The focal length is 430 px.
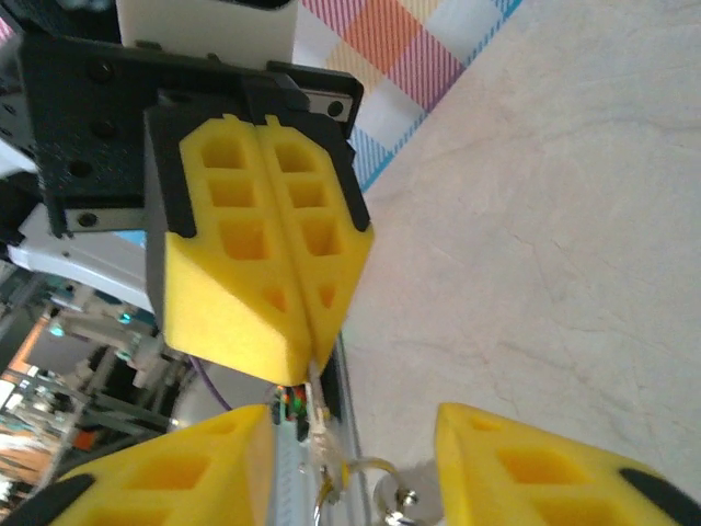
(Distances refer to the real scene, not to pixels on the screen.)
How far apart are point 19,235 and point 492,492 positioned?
1.500 feet

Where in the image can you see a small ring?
[378, 469]

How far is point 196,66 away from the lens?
0.118 m

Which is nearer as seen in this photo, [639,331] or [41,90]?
[41,90]

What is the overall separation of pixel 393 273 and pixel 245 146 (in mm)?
409

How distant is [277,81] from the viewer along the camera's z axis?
5.07 inches

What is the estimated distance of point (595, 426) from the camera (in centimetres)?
24.1

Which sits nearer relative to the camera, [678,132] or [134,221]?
[134,221]

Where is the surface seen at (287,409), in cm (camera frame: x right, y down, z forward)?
(-7.2, 17.9, 53.3)

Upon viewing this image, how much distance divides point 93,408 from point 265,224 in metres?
3.872

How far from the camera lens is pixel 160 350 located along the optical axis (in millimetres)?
1342

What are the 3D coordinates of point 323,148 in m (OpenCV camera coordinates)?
(-0.006, -0.032, 0.118)

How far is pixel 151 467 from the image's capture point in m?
0.070

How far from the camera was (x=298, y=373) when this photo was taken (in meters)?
0.092

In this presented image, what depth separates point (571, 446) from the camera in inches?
2.75

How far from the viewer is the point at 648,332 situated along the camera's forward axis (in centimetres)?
24.2

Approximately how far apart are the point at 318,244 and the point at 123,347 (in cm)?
142.3

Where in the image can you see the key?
(320, 412)

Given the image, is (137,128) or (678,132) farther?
(678,132)
